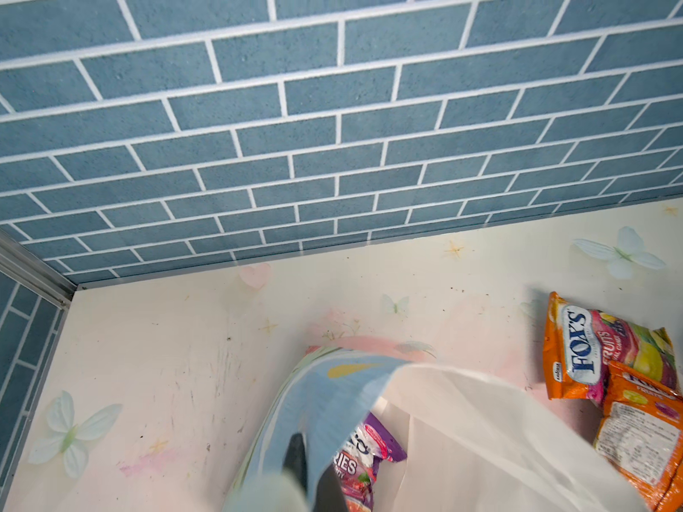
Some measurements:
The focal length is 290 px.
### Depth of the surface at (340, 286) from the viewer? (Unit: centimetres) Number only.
46.4

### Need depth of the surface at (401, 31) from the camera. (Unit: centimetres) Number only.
30.6

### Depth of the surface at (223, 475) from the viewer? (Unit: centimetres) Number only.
31.1

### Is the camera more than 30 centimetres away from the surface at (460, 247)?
Yes.

